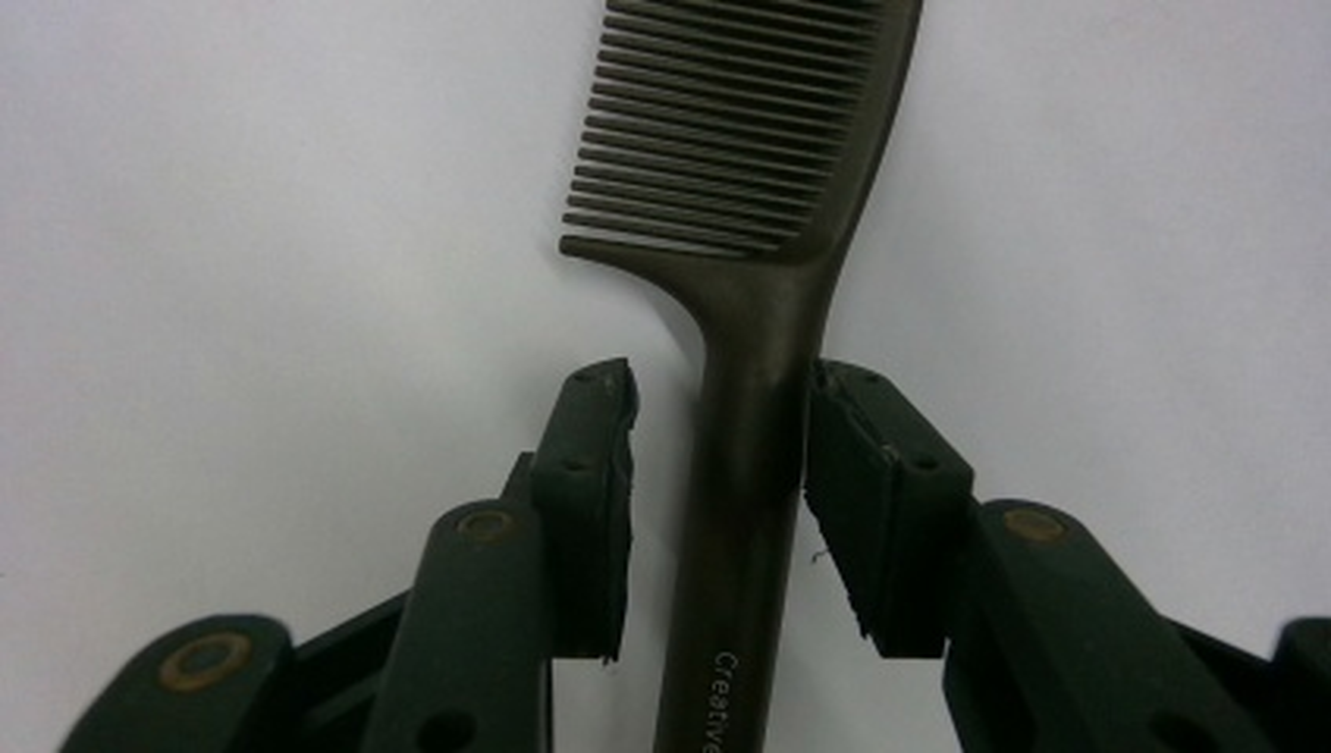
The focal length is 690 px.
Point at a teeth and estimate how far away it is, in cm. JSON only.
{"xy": [723, 142], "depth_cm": 9.4}
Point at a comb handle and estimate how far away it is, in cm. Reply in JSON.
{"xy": [754, 472], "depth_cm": 9.4}
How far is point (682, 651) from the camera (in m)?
0.096
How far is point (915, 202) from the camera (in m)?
0.122
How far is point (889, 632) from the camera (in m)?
0.074
